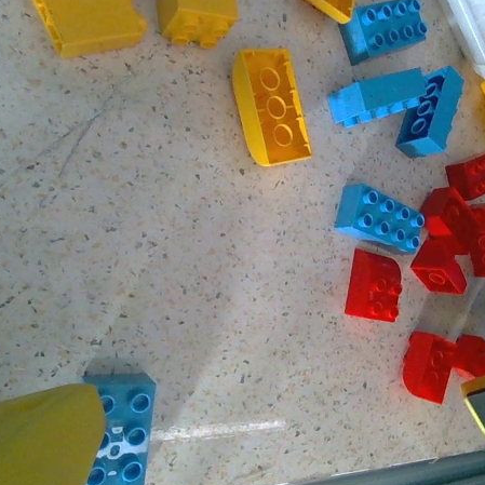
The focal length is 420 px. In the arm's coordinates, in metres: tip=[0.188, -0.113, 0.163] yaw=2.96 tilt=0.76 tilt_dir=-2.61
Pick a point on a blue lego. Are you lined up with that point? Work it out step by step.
Blue lego: at (427, 125)
Where the gripper would land if lowered vertically: (138, 320)
Gap right in the image ≈ 0.195 m
Gap up in the image ≈ 0.128 m
Image right, in the arm's axes = (cos(yaw), sin(yaw)) = (cos(2.96), sin(2.96)) = (-0.984, 0.181)
Image up, in the arm's axes = (-sin(yaw), cos(yaw)) = (-0.181, -0.984)
Move = gap right × image right + gap up × image up = 0.195 × (-0.984, 0.181) + 0.128 × (-0.181, -0.984) = (-0.215, -0.091) m
Target = tip + move = (0.188, -0.113) + (-0.215, -0.091) = (-0.027, -0.204) m
Distance to move = √((-0.215)² + (-0.091)²) = 0.233 m
Lined up (within 0.02 m)? 0.233 ≥ 0.02, so no
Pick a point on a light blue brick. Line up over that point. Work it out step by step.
Light blue brick: at (381, 28)
Where the gripper would land if lowered vertically: (138, 320)
Gap right in the image ≈ 0.154 m
Gap up in the image ≈ 0.190 m
Image right, in the arm's axes = (cos(yaw), sin(yaw)) = (cos(2.96), sin(2.96)) = (-0.984, 0.181)
Image up, in the arm's axes = (-sin(yaw), cos(yaw)) = (-0.181, -0.984)
Move = gap right × image right + gap up × image up = 0.154 × (-0.984, 0.181) + 0.190 × (-0.181, -0.984) = (-0.186, -0.159) m
Target = tip + move = (0.188, -0.113) + (-0.186, -0.159) = (0.002, -0.272) m
Distance to move = √((-0.186)² + (-0.159)²) = 0.245 m
Already lined up (within 0.02 m)? 0.245 ≥ 0.02, so no
